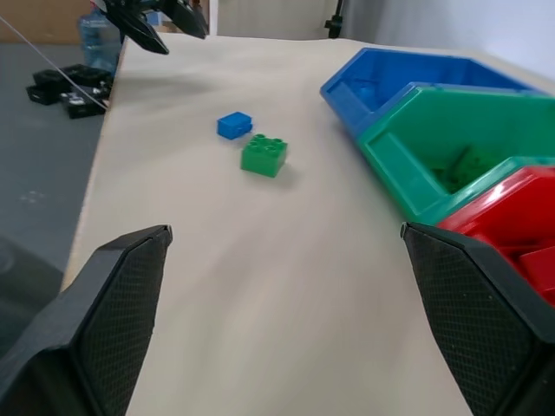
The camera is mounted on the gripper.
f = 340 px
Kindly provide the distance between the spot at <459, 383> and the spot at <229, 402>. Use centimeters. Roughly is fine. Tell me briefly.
The segment joining the spot at <459, 383> and the spot at <229, 402> has a length of 10cm.
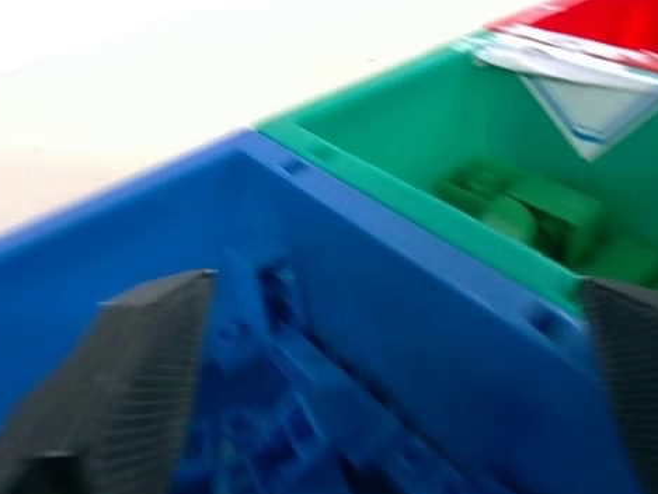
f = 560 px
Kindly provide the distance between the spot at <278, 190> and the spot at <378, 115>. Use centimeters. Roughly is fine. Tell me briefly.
The segment joining the spot at <278, 190> and the spot at <378, 115> has a length of 7cm.
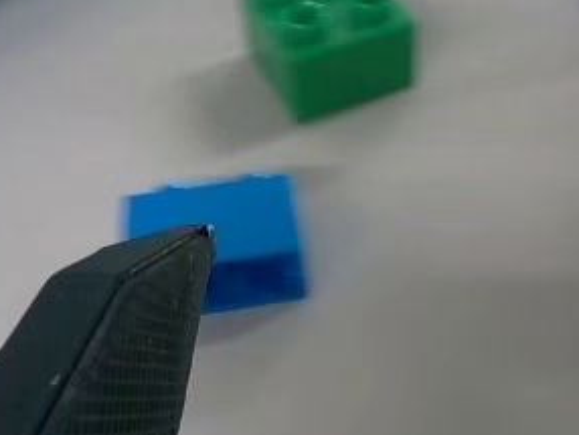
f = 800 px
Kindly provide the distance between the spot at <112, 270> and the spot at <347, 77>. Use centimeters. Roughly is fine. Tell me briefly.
The segment joining the spot at <112, 270> and the spot at <347, 77> has a length of 14cm.
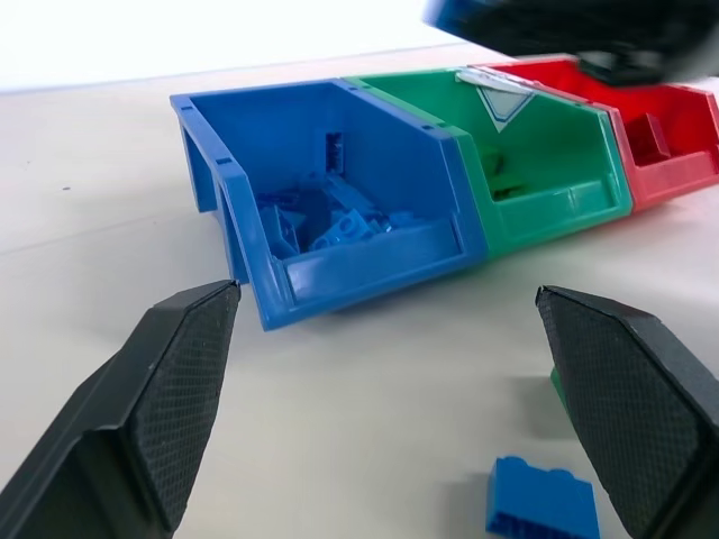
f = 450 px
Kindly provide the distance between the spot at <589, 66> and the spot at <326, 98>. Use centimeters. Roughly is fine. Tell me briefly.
The segment joining the spot at <589, 66> and the spot at <326, 98> has a length of 17cm.
